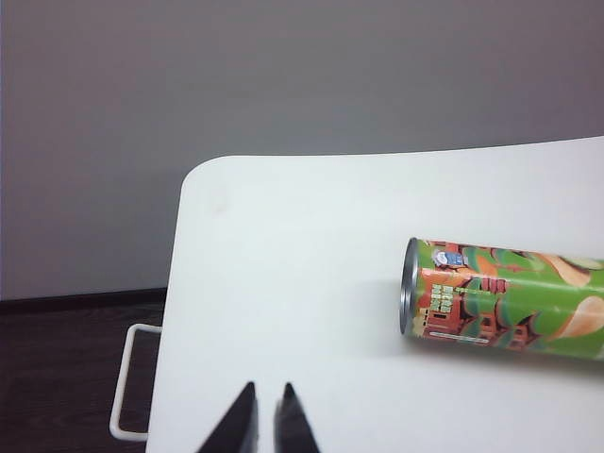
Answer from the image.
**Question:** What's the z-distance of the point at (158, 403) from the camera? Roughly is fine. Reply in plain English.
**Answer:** About 271 mm.

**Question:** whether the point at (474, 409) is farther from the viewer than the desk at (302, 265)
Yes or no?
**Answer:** no

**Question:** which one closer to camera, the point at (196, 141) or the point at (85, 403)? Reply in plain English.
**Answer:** That would be the point at (196, 141).

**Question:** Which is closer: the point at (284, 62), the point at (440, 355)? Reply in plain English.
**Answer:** That's the point at (440, 355).

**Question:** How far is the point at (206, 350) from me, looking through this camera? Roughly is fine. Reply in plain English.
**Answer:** It's about 296 mm away.

